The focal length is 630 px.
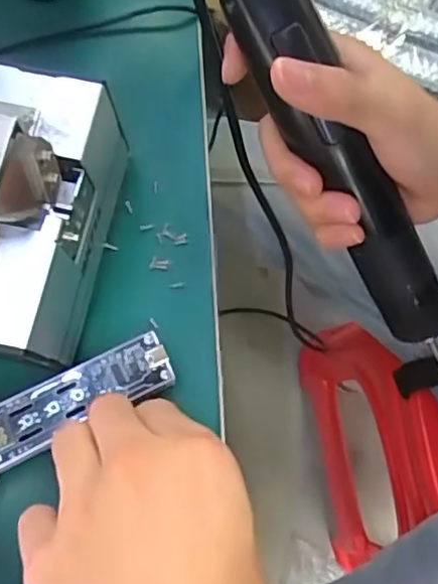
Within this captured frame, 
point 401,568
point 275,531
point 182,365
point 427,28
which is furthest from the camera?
point 275,531

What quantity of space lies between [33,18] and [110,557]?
0.31 m

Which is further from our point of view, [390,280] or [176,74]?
[176,74]

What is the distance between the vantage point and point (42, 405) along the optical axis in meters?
0.29

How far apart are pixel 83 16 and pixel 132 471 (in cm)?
27.6

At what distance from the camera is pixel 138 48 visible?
363 millimetres

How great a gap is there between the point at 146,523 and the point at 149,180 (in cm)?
20.1

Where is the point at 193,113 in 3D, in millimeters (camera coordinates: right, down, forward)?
(-14, -102, 354)

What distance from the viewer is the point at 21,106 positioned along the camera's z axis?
0.895 feet

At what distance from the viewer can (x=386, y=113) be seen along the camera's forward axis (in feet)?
0.81

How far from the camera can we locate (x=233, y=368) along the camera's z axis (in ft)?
3.54

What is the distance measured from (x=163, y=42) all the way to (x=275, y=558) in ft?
2.69

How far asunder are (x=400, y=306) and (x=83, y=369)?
155 millimetres

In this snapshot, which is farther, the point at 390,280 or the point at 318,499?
the point at 318,499

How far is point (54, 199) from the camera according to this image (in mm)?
269

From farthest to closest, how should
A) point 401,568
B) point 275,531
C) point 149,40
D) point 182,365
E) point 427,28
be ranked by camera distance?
point 275,531
point 427,28
point 401,568
point 149,40
point 182,365

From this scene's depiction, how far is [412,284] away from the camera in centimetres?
30.5

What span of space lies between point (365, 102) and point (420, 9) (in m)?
0.61

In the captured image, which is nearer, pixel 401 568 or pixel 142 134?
pixel 142 134

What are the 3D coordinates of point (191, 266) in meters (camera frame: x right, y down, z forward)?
(-0.014, -0.014, 0.339)

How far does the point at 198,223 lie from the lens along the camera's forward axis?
0.34 metres

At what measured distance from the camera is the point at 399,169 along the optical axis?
27.5cm

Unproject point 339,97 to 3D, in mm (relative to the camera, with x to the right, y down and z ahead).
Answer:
(48, -77, 241)
